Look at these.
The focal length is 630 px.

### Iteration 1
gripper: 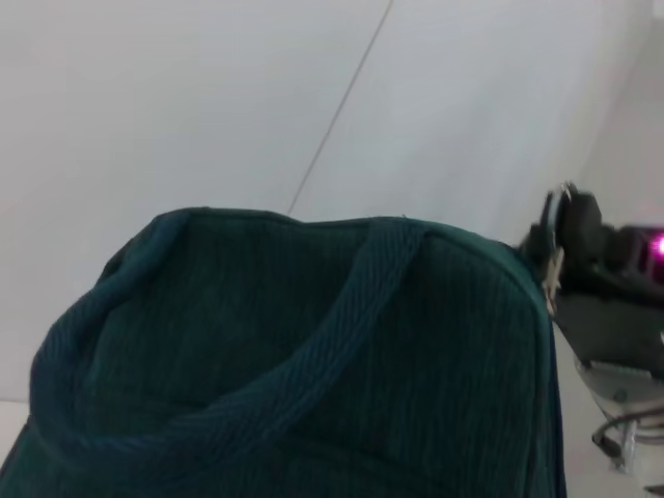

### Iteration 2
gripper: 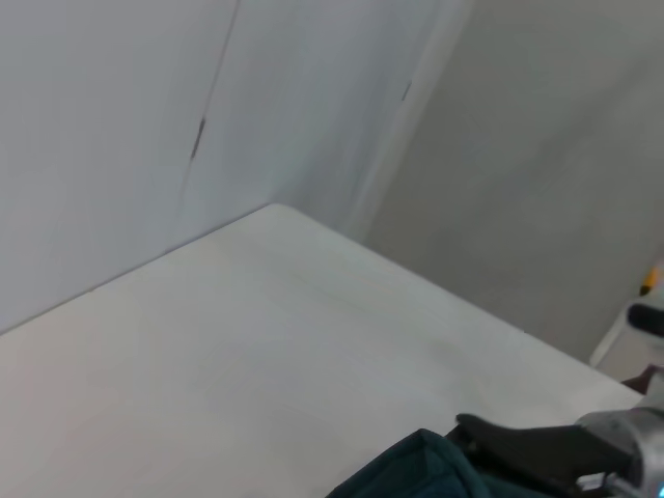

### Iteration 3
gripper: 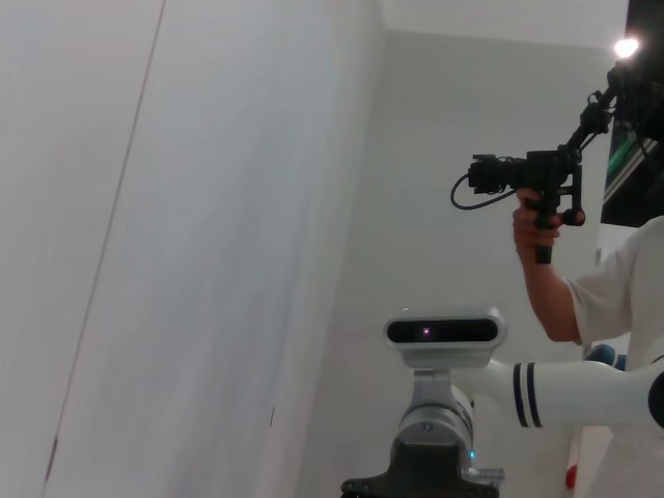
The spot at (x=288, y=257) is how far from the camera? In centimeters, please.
approx. 123.9 cm
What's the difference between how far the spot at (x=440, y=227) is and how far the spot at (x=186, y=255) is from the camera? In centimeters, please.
approx. 81.2 cm
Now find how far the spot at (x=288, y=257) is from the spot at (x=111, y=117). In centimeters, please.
approx. 62.7 cm
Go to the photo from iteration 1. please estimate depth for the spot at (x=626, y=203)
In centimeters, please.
approx. 149.9 cm
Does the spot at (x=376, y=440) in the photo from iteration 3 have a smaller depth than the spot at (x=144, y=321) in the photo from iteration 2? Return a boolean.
false
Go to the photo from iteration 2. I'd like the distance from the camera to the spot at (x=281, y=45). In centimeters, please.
approx. 58.9 cm
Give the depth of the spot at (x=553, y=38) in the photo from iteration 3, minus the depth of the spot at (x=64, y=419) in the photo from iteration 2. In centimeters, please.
129.1 cm
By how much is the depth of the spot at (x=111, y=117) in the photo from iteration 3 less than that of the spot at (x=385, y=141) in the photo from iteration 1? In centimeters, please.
11.8 cm
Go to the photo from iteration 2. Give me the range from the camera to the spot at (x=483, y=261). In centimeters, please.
approx. 156.1 cm
